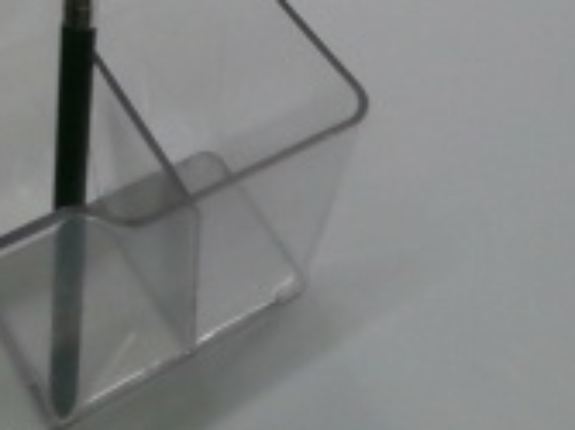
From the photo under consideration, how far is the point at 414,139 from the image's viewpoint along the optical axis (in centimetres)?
26.3

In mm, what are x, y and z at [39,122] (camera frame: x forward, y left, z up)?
(204, 69, 26)

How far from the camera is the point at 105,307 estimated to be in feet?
0.50

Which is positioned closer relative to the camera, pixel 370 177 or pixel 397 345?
pixel 397 345

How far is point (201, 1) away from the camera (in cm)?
18.6

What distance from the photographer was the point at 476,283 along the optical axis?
237 mm

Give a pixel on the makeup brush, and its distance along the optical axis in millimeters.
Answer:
[77, 104], 160 millimeters

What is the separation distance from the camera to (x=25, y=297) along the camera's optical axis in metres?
0.13

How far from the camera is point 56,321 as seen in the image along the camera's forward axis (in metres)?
0.14

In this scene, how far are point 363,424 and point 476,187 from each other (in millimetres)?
92

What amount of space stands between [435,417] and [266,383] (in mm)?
48

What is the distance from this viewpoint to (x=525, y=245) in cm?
24.6

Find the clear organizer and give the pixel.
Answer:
[228, 18]

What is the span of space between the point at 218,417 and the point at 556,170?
14.5 centimetres

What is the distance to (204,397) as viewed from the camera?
209 mm

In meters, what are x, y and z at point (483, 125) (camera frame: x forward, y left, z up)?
(0.271, -0.071, 0.033)

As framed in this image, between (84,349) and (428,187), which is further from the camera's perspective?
(428,187)

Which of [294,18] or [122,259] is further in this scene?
[294,18]

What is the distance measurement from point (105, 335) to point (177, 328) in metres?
0.03
